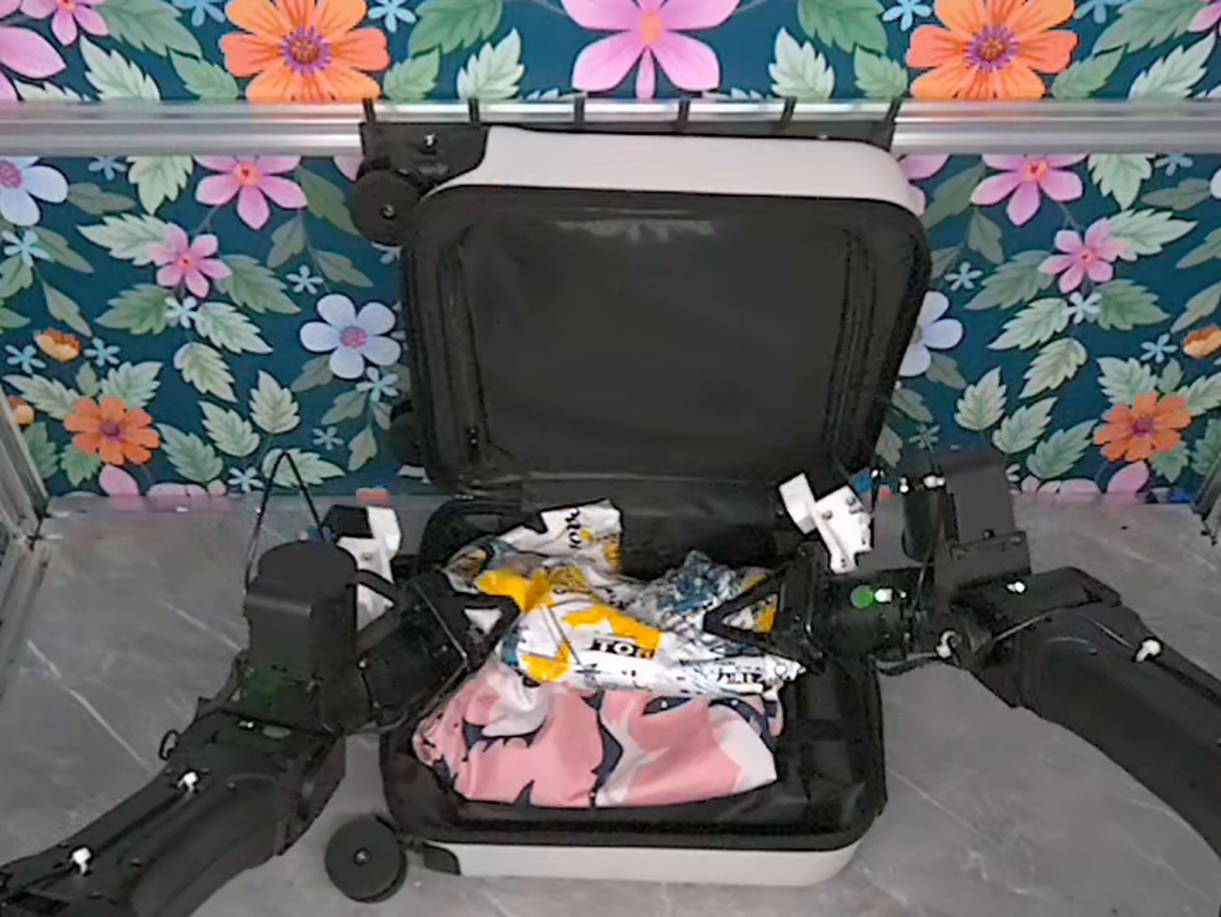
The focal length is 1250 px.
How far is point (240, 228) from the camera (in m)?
1.024
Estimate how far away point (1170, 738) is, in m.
0.586
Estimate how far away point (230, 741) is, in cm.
68.0
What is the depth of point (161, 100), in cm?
93.5
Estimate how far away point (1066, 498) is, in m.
1.258
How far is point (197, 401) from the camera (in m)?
1.163
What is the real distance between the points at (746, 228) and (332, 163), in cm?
33.7
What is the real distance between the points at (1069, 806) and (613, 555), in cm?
42.7
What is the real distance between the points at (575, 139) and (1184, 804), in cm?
59.0
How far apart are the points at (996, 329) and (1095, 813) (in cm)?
43.2
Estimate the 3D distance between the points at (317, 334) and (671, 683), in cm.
49.5
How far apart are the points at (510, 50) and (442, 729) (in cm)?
50.2
